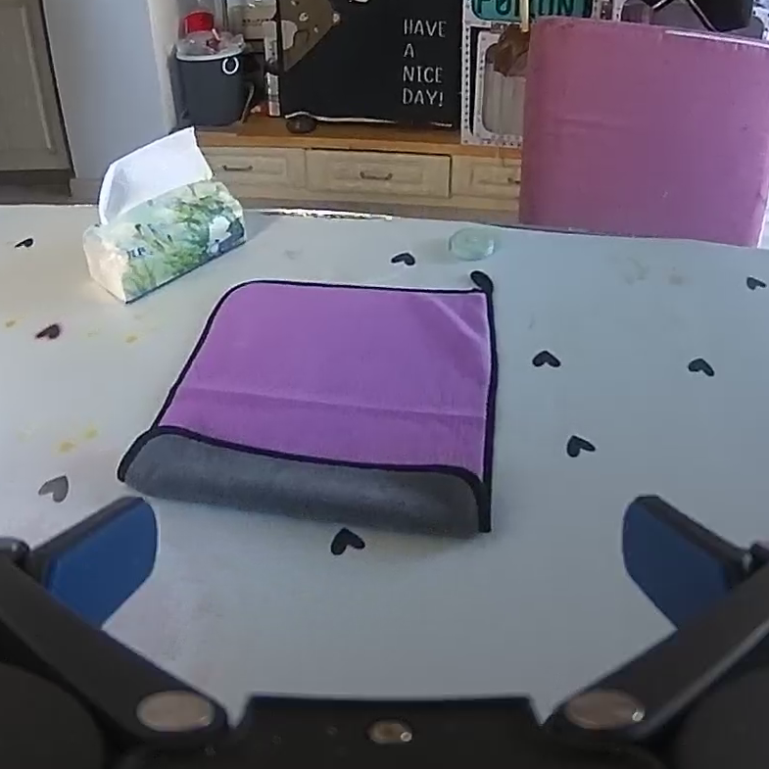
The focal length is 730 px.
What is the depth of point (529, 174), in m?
2.020
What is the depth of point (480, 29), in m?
2.034
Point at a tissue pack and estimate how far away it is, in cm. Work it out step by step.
Pixel: (192, 223)
Edges: (90, 274), (237, 202)
Size in pixels = √((237 − 90)² + (274 − 202)²) = 164 px
Actual size ≈ 18.9 cm
Depth = focal length × actual size / size in pixels = 730 × 18.9 / 164 = 84.1 cm
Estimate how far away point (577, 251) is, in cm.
84.9
